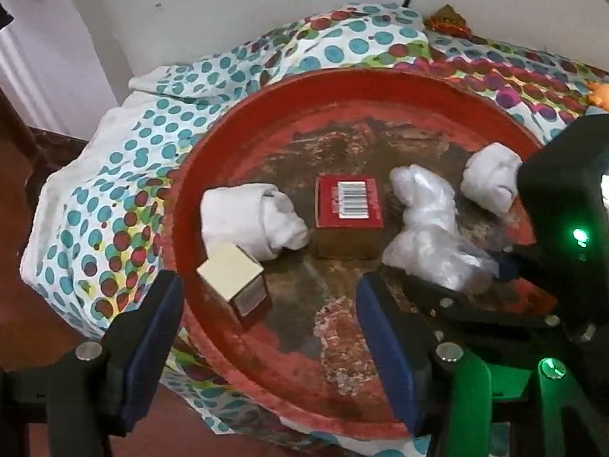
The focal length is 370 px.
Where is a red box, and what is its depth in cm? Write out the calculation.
Position in the image: (347, 200)
Edges: (348, 257), (349, 175)
Span in the image = √((349 - 348)² + (257 - 175)²) = 82 px
Actual span ≈ 5.9 cm
Depth = focal length × actual span / span in the image = 370 × 5.9 / 82 = 26.6 cm
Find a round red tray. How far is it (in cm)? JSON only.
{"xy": [303, 362], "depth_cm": 22.3}
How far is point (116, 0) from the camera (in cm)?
66.6
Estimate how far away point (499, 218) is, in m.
0.269
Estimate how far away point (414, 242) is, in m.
0.217
